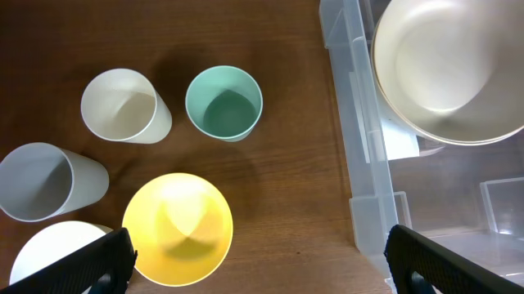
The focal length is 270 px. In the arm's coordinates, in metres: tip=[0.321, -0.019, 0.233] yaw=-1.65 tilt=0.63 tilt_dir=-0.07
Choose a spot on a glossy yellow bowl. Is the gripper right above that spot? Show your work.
Glossy yellow bowl: pixel (177, 216)
Going straight down, the gripper lands at: (263, 206)
Offset right in the picture ≈ -0.107 m
Offset up in the picture ≈ -0.013 m
Picture right, in the arm's axes = (cos(yaw), sin(yaw)) = (cos(-1.65), sin(-1.65)) = (-0.079, -0.997)
Picture up, in the arm's axes = (-sin(yaw), cos(yaw)) = (0.997, -0.079)
Move = offset right * picture right + offset up * picture up = -0.107 * (-0.079, -0.997) + (-0.013) * (0.997, -0.079) = (-0.005, 0.108) m
New position = tip + move = (0.321, -0.019) + (-0.005, 0.108) = (0.316, 0.089) m
Length of the move = sqrt((-0.005)^2 + 0.108^2) = 0.108 m
Lined up (within 0.02 m)? 0.108 >= 0.02, so no
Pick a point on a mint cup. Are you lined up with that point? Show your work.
Mint cup: pixel (224, 94)
Going straight down, the gripper lands at: (263, 206)
Offset right in the picture ≈ -0.049 m
Offset up in the picture ≈ 0.141 m
Picture right, in the arm's axes = (cos(yaw), sin(yaw)) = (cos(-1.65), sin(-1.65)) = (-0.079, -0.997)
Picture up, in the arm's axes = (-sin(yaw), cos(yaw)) = (0.997, -0.079)
Move = offset right * picture right + offset up * picture up = -0.049 * (-0.079, -0.997) + 0.141 * (0.997, -0.079) = (0.144, 0.038) m
New position = tip + move = (0.321, -0.019) + (0.144, 0.038) = (0.465, 0.019) m
Length of the move = sqrt(0.144^2 + 0.038^2) = 0.149 m
Lined up (within 0.02 m)? 0.149 >= 0.02, so no
